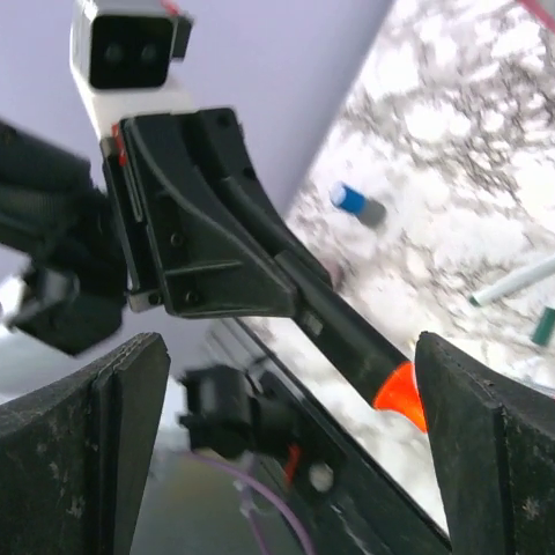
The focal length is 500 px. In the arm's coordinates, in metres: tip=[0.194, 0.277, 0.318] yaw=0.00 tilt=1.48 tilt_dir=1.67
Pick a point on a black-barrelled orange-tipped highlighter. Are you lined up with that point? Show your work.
Black-barrelled orange-tipped highlighter: at (340, 335)
Spot straight below the gripper: (405, 385)
Error right in the image ≈ -0.018 m
Error up in the image ≈ 0.023 m
Image right, in the arm's axes = (cos(yaw), sin(yaw)) = (cos(0.00), sin(0.00)) = (1.000, 0.000)
Image up, in the arm's axes = (-sin(yaw), cos(yaw)) = (0.000, 1.000)
Move = error right * image right + error up * image up = -0.018 * (1.000, 0.000) + 0.023 * (0.000, 1.000) = (-0.018, 0.023) m
New position = tip + move = (0.194, 0.277) + (-0.018, 0.023) = (0.176, 0.300) m
Distance to move = sqrt((-0.018)^2 + 0.023^2) = 0.029 m
Lined up (within 0.02 m)? 0.029 >= 0.02, so no
